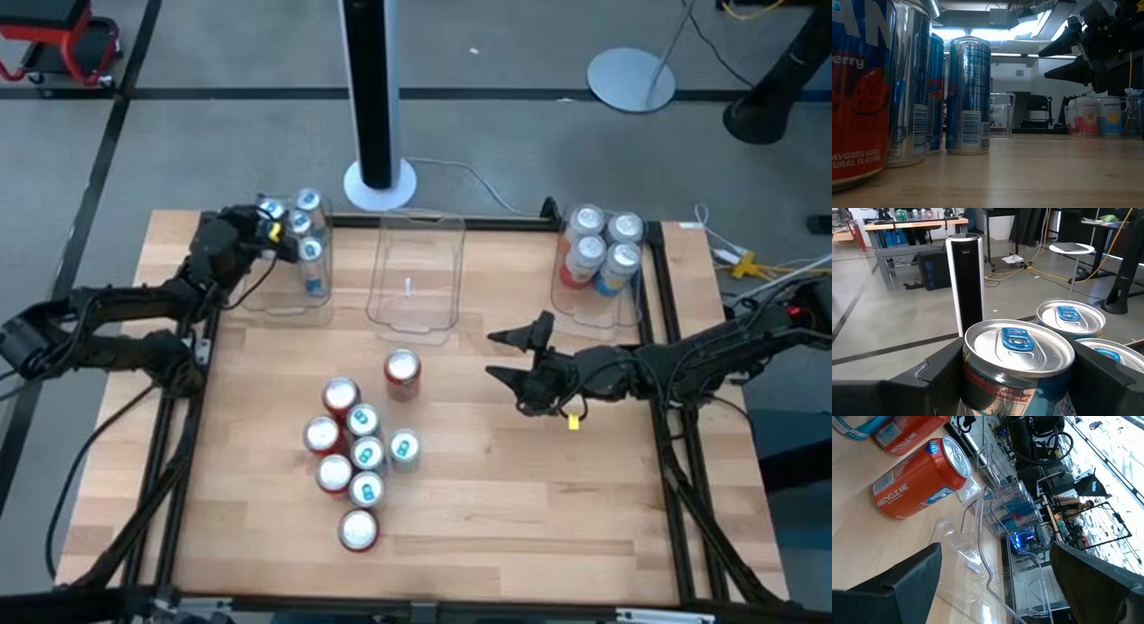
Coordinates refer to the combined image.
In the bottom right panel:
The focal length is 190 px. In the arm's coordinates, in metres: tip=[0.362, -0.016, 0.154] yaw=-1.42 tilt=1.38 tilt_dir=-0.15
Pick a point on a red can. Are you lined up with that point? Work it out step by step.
Red can: pixel (923, 474)
Spot straight below the gripper: (838, 613)
Error right in the image ≈ -0.029 m, ignoring height (the point only appears right of the landing spot because of the viewpoint)
Error up in the image ≈ 0.116 m
Image right, in the arm's axes = (cos(yaw), sin(yaw)) = (cos(-1.42), sin(-1.42)) = (0.150, -0.989)
Image up, in the arm's axes = (-sin(yaw), cos(yaw)) = (0.989, 0.150)
Move = error right · image right + error up · image up = -0.029 · (0.150, -0.989) + 0.116 · (0.989, 0.150) = (0.110, 0.046) m
Goal = tip + move = (0.362, -0.016) + (0.110, 0.046) = (0.472, 0.030) m
Length of the move = √(0.110² + 0.046²) = 0.119 m
Lined up (within 0.02 m)? 0.119 ≥ 0.02, so no
